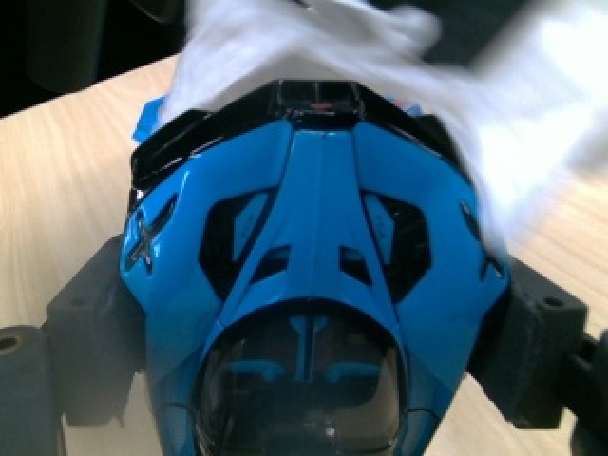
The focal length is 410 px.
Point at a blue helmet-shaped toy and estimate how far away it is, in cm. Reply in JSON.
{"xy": [316, 280], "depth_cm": 6.4}
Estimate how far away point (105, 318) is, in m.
0.067
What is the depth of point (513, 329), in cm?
7.1
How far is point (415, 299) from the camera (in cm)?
6.7
